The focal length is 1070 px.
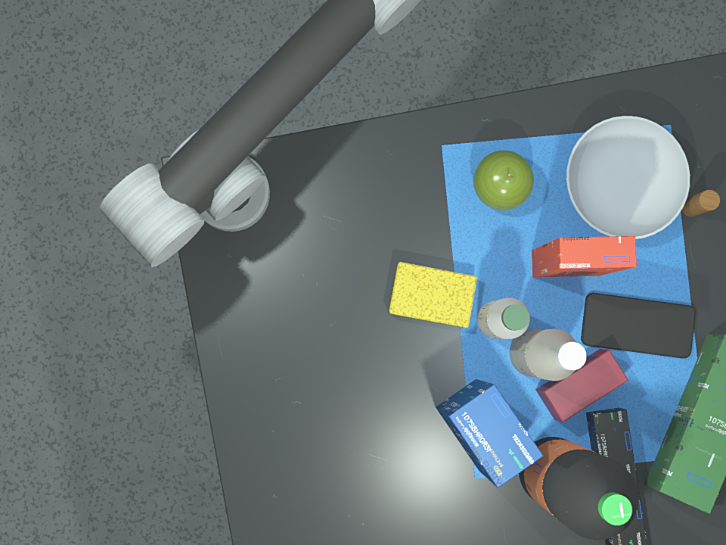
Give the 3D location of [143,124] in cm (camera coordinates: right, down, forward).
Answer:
(-41.6, -28.0, 201.8)

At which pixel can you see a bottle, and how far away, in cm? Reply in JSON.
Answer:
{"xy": [503, 319], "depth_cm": 122.2}

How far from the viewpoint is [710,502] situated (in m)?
1.306

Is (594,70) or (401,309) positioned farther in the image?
(594,70)

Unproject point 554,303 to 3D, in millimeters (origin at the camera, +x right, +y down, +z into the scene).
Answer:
(248, 40, 1382)

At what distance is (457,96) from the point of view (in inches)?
80.22

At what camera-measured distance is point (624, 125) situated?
1371mm

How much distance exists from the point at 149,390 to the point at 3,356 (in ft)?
0.914

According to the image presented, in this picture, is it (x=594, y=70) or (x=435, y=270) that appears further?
(x=594, y=70)

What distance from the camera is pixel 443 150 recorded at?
4.561ft

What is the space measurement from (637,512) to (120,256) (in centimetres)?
109.3

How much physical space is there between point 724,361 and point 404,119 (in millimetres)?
506

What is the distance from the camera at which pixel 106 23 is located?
2028 millimetres

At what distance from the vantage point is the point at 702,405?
131.4 centimetres

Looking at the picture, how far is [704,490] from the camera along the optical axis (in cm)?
130.7

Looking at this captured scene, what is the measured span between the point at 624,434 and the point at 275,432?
440mm

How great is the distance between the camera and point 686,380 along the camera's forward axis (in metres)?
1.380

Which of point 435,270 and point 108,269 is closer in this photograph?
point 435,270
